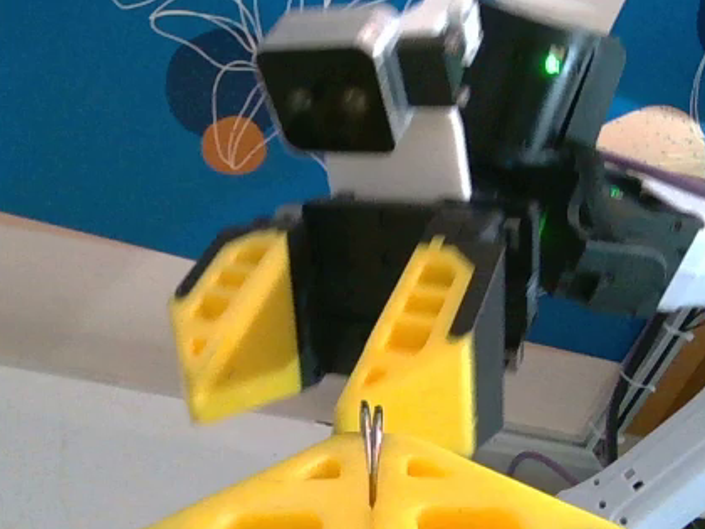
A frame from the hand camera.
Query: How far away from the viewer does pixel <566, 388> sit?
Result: 33.4 in
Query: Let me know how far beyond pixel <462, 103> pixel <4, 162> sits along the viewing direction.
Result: 16.3 in
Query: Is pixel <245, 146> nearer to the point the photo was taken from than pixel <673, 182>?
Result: no
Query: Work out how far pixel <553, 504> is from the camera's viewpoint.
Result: 2.8 in
